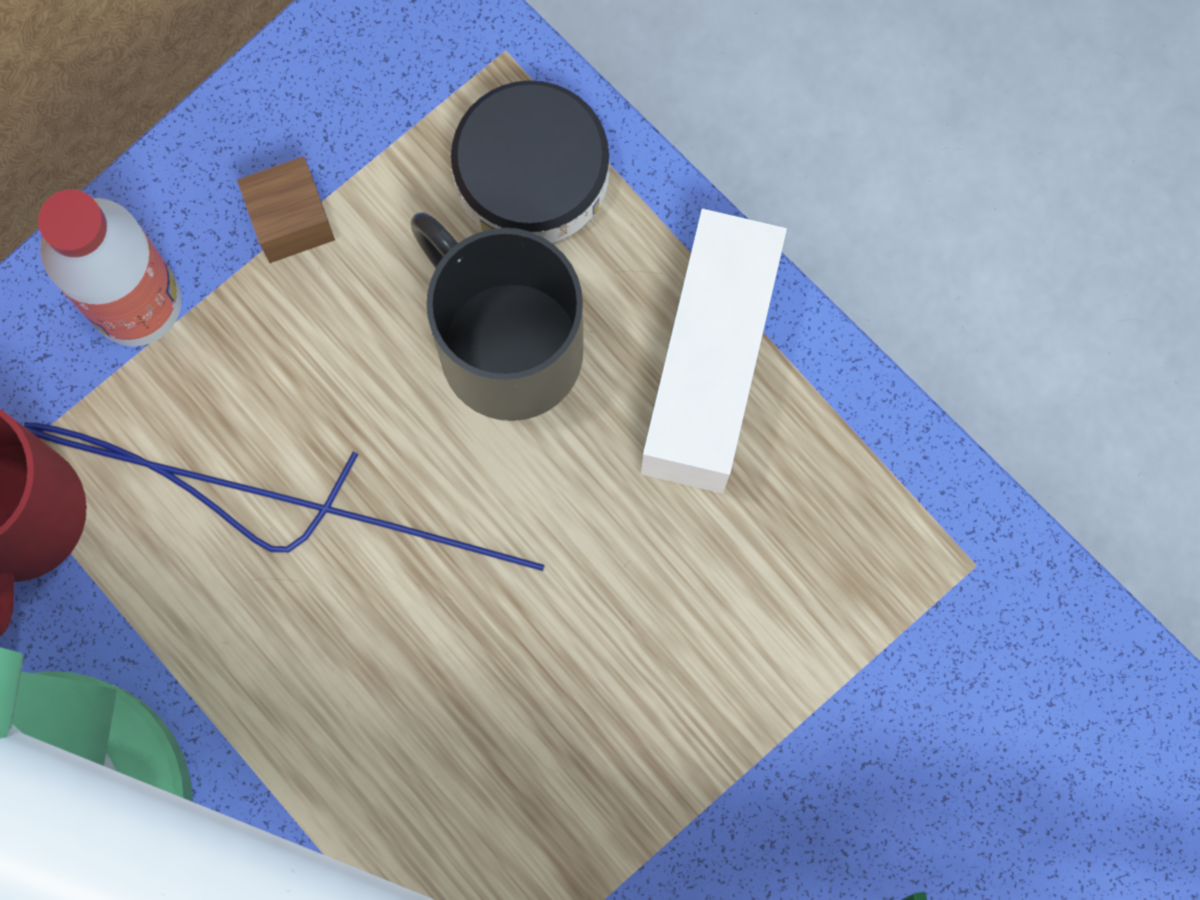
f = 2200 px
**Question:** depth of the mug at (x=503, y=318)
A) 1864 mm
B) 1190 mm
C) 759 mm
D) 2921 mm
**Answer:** B) 1190 mm

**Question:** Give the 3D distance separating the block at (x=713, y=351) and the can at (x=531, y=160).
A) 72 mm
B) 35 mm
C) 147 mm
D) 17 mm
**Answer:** C) 147 mm

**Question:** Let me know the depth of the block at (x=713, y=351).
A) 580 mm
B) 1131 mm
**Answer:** B) 1131 mm

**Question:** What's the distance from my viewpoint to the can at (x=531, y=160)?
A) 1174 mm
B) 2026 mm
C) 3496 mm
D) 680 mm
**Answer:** A) 1174 mm

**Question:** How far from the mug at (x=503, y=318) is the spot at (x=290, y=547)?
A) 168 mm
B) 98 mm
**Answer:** A) 168 mm

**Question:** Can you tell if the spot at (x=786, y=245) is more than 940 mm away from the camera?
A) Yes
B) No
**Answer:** A) Yes

